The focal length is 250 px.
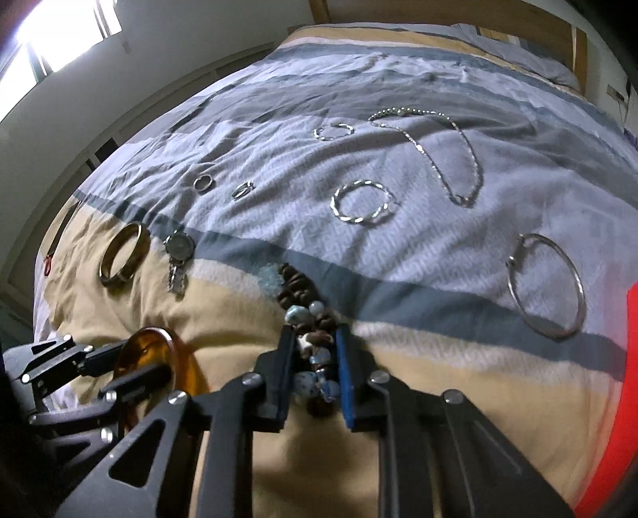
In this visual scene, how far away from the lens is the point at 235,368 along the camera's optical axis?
4.24 inches

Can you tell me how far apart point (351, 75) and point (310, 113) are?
0.208 meters

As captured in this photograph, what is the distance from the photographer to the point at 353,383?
0.253 ft

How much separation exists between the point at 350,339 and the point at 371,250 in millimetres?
50

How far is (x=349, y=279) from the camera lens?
12.1 centimetres

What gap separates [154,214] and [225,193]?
85 millimetres

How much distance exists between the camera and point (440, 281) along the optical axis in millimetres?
109

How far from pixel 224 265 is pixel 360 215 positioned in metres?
0.089

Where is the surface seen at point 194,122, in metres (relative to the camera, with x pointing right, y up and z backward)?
(-0.233, 0.280, -0.366)

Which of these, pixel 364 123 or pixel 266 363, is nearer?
pixel 266 363

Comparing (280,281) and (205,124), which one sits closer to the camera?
(280,281)

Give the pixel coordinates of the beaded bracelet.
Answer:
(303,303)

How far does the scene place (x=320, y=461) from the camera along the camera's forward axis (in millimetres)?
72

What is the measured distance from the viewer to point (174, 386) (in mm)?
98

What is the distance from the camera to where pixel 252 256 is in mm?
144

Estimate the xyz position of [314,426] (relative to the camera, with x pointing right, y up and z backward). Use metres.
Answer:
(-0.001, -0.063, -0.082)

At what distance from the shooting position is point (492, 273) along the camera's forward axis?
105 mm
